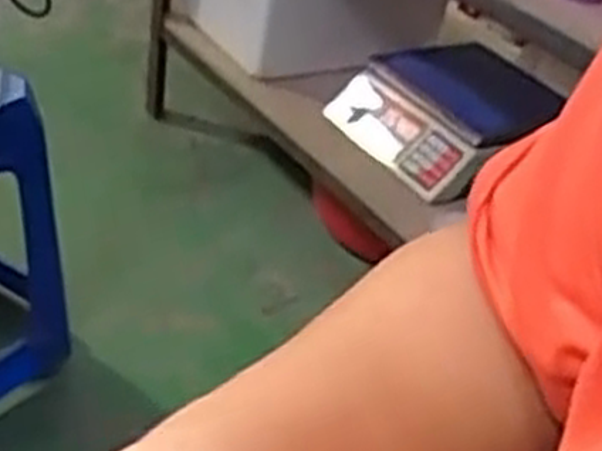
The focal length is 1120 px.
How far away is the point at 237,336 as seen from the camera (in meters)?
1.664

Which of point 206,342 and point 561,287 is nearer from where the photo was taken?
point 561,287

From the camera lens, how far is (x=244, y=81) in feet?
5.607

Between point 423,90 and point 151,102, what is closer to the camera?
point 423,90

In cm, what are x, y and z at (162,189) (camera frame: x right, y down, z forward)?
(-21.8, -5.7, 176.0)

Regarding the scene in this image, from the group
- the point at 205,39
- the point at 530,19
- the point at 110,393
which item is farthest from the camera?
the point at 205,39

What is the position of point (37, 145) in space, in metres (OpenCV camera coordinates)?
(-0.302, -0.092, 1.270)

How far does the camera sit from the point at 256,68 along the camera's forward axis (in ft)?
5.531

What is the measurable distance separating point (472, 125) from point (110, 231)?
53.5cm

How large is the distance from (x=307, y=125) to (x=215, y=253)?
244mm

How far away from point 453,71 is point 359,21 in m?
0.172

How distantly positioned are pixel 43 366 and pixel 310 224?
0.534m

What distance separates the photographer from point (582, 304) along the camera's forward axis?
12.45 inches

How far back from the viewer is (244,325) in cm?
167.2

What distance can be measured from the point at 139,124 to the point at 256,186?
0.723 ft

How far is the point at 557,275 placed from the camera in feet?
1.067

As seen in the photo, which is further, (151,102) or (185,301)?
(151,102)

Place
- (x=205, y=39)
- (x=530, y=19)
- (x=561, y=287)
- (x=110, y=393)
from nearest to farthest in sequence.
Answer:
(x=561, y=287) < (x=530, y=19) < (x=110, y=393) < (x=205, y=39)

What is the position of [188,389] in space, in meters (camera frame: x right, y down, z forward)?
(-0.161, 0.233, 1.604)

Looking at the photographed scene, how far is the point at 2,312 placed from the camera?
5.124 ft

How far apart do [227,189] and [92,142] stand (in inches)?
9.21

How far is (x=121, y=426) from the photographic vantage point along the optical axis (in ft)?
4.933

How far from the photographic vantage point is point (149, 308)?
1.571m
